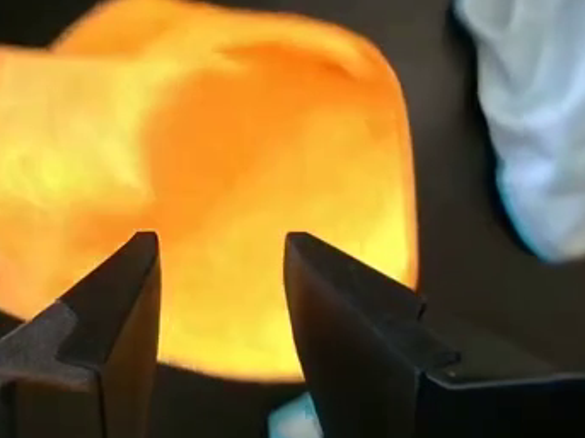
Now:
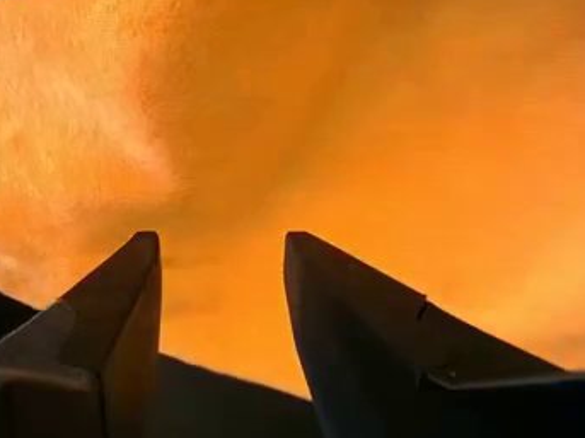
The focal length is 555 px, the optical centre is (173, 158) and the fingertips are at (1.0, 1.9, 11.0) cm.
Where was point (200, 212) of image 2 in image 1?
[159, 227]
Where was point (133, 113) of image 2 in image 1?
[136, 150]
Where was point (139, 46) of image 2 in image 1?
[150, 107]
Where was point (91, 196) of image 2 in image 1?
[85, 208]
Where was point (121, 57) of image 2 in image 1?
[136, 112]
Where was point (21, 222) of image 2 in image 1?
[15, 226]
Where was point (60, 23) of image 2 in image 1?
[86, 80]
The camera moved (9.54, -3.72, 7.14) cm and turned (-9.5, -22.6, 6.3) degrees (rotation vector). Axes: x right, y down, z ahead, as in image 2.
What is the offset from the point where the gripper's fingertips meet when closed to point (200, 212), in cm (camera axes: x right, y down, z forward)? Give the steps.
In image 1: (159, 227)
Lens distortion: small
With the camera's turn undone = (159, 227) rotated by (9.5, 22.6, -6.3) degrees = (390, 124)
Shift in x = 390 − 200 = 190 px
Pixels from centre = 390 − 173 = 217 px
Depth = (focal length × move right − pixels from centre × move ahead) / shift = (555 × 9.54 − 217 × 7.14) / 190 = (5294.7 − 1549.38) / 190 = 3745.32 / 190 = 19.7 cm
Right of the camera = (x − centre x) × depth / focal length = (200 − 173) × 19.7 / 555 = 1.0 cm
Down from the camera = (y − centre y) × depth / focal length = (212 − 158) × 19.7 / 555 = 1.9 cm
From the fingertips = (right, down, depth) − fingertips = (1.0, 1.9, 19.7) − (1.0, 1.9, 11.0) = (0.0, 0.0, 8.7) cm
Between the fingers? no
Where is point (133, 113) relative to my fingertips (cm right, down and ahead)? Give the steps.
In image 1: (136, 150)
Lens distortion: small
With the camera's turn undone = (136, 150) rotated by (9.5, 22.6, -6.3) degrees = (357, 45)
Shift in x = 357 − 133 = 224 px
Pixels from centre = 357 − 173 = 184 px
Depth = (focal length × move right − pixels from centre × move ahead) / shift = (555 × 9.54 − 184 × 7.14) / 224 = (5294.7 − 1313.76) / 224 = 3980.94 / 224 = 17.8 cm
Right of the camera = (x − centre x) × depth / focal length = (133 − 173) × 17.8 / 555 = -1.3 cm
Down from the camera = (y − centre y) × depth / focal length = (113 − 158) × 17.8 / 555 = -1.4 cm
From the fingertips = (right, down, depth) − fingertips = (-1.3, -1.4, 17.8) − (1.0, 1.9, 11.0) = (-2.3, -3.3, 6.8) cm
Between the fingers? no
